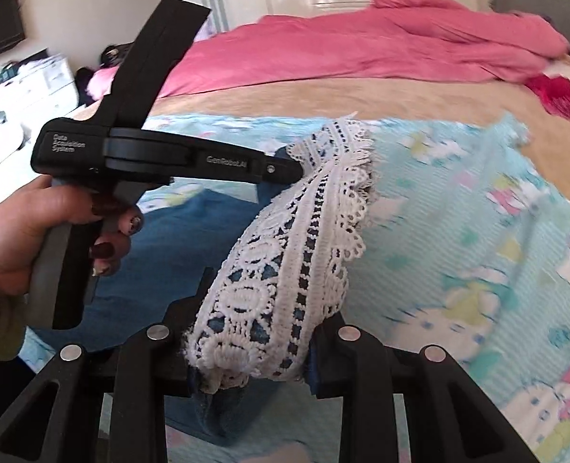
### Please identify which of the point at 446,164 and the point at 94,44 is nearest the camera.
point at 446,164

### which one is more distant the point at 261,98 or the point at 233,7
point at 233,7

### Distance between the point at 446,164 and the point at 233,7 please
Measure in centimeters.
278.7

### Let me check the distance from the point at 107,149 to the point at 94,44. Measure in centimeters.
276.6

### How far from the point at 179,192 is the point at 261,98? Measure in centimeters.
38.7

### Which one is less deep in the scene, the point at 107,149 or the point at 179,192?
point at 107,149

